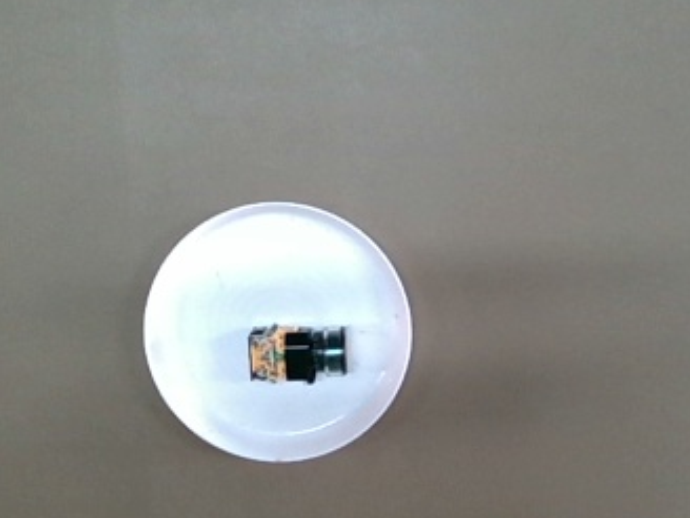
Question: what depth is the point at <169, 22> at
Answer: 551 mm

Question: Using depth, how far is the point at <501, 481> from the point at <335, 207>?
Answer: 239 mm

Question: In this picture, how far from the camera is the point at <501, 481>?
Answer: 601 mm

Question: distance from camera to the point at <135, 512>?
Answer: 600 mm

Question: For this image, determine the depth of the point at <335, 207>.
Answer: 571 mm

